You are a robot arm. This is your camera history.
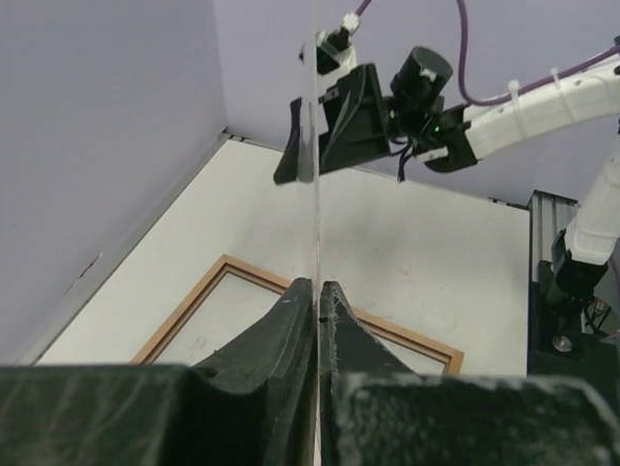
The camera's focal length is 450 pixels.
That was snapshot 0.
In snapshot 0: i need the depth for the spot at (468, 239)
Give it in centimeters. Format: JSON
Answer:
{"value_cm": 86.8}
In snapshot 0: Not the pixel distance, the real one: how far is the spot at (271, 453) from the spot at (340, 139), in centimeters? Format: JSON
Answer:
{"value_cm": 42.9}
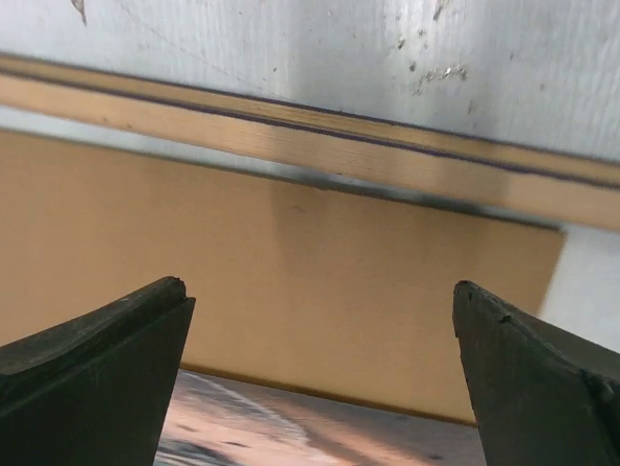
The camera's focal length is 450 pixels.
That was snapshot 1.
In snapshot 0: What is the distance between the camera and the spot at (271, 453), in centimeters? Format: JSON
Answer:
{"value_cm": 6.2}
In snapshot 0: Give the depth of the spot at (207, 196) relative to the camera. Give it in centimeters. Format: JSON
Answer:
{"value_cm": 95.0}
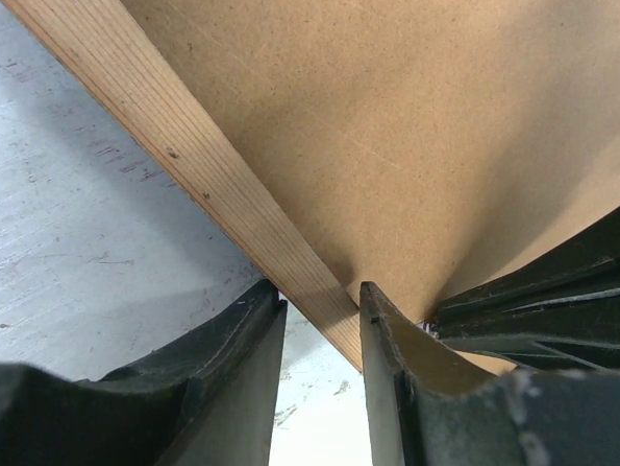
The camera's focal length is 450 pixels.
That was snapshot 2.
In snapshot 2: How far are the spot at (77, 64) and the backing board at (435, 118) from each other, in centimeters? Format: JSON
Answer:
{"value_cm": 10.4}
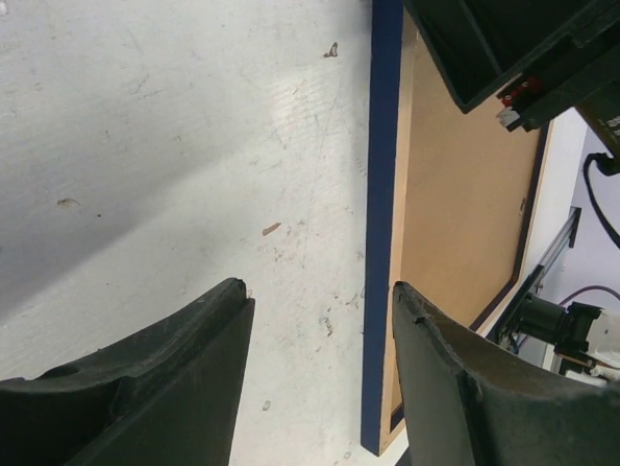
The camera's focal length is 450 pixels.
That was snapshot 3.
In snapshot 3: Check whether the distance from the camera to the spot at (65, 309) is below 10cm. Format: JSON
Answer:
{"value": false}
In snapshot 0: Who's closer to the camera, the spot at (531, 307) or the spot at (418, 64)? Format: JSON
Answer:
{"value": "spot at (418, 64)"}
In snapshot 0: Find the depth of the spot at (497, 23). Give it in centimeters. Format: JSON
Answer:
{"value_cm": 77.0}
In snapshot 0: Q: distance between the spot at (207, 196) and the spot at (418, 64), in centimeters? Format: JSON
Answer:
{"value_cm": 56.6}
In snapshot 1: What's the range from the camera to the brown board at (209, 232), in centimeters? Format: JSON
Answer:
{"value_cm": 23.5}
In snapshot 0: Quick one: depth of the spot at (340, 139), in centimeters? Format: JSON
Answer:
{"value_cm": 47.0}
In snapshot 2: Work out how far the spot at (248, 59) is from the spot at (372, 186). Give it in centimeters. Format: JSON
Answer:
{"value_cm": 5.7}
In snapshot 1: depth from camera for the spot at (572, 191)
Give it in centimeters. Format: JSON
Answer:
{"value_cm": 15.8}
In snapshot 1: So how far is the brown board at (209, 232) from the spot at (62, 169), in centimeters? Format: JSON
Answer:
{"value_cm": 9.1}
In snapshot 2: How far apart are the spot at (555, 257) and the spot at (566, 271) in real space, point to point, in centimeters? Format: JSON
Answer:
{"value_cm": 0.7}
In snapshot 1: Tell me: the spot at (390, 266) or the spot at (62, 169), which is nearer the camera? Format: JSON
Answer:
{"value": "spot at (390, 266)"}
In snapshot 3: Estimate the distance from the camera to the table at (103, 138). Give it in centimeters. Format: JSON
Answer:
{"value_cm": 15.3}
